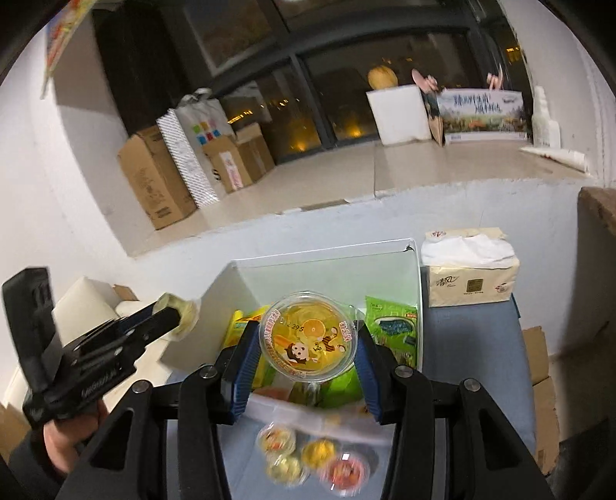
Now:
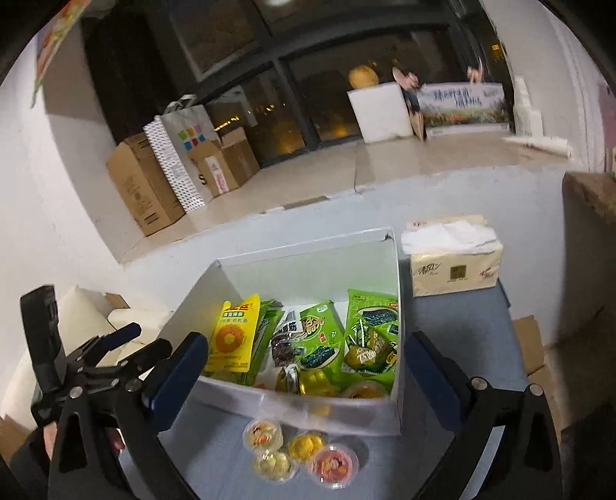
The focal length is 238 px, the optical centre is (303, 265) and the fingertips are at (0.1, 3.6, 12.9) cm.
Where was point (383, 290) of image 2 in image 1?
[400, 300]
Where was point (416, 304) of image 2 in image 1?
[432, 314]
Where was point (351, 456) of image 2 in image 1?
[363, 465]
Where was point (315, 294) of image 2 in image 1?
[332, 301]
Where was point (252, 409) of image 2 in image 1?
[266, 414]
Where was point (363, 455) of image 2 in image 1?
[373, 463]
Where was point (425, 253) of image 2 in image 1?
[444, 266]
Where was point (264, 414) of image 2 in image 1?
[278, 420]
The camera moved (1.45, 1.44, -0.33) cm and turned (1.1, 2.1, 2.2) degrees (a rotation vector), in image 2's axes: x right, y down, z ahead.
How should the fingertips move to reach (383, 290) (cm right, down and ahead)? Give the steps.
In image 1: (400, 300)
Lens distortion: too large to triangulate
Estimated depth ≈ 31.9 cm
Right of the camera ≈ 11.2 cm
Down from the camera ≈ 3.4 cm
From the fingertips = (right, down, depth) − fingertips = (11.2, 3.4, 31.9) − (0.1, 3.6, 12.9) = (11.1, -0.2, 19.0) cm
Between the fingers? no
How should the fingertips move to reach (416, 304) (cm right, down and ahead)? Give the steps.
In image 1: (432, 314)
Lens distortion: too large to triangulate
Estimated depth ≈ 30.7 cm
Right of the camera ≈ 16.0 cm
Down from the camera ≈ 5.4 cm
From the fingertips = (right, down, depth) − fingertips = (16.0, 5.4, 30.7) − (0.1, 3.6, 12.9) = (15.9, 1.8, 17.8) cm
Between the fingers? no
